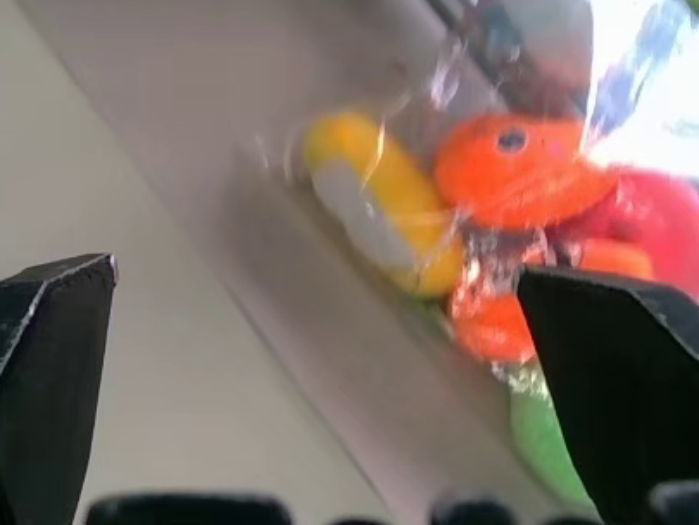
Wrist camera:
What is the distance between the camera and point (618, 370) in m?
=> 0.080 m
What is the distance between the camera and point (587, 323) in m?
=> 0.088 m
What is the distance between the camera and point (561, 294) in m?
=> 0.095 m
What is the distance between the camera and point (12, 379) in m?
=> 0.062 m
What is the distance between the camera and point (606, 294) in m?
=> 0.085 m
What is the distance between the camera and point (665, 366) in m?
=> 0.074 m
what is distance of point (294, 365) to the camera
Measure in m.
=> 0.280 m
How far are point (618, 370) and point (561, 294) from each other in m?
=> 0.017 m
